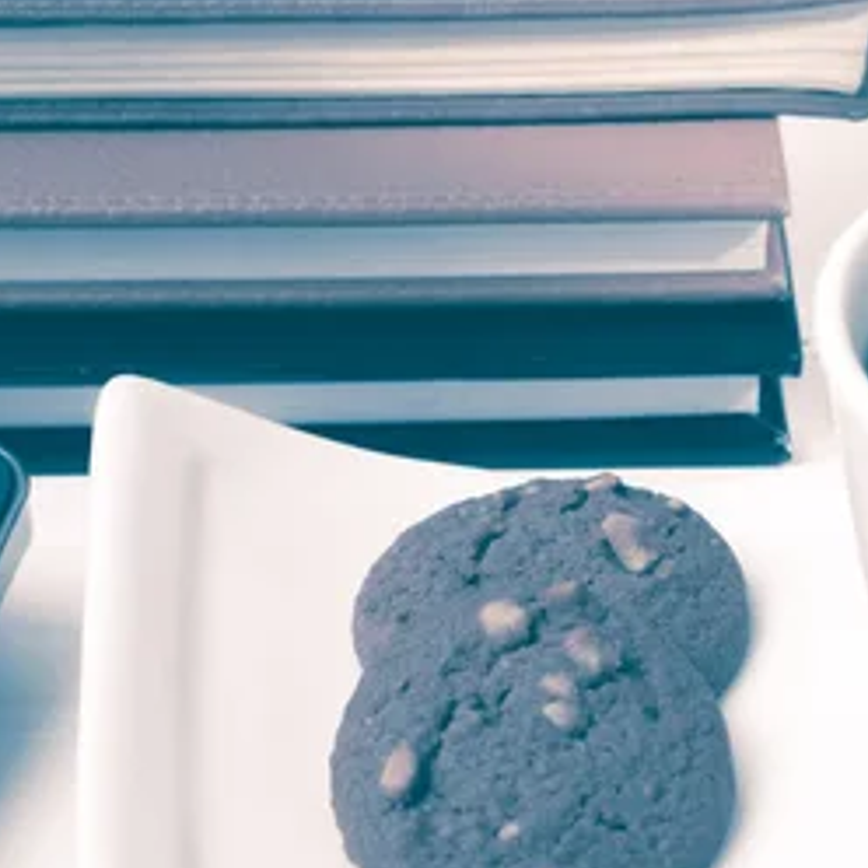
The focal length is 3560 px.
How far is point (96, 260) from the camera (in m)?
0.419
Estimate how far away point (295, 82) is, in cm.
40.4
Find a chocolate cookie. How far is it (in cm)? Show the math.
Pixel: (533, 775)
Edges: (334, 768), (733, 782)
Span in pixels = √((733 − 334)² + (782 − 768)²) = 399 px
True span ≈ 4.1 cm
Distance from the camera = focal length × true span ÷ span in pixels = 3560 × 4.1 ÷ 399 = 36.6 cm
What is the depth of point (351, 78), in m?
0.403
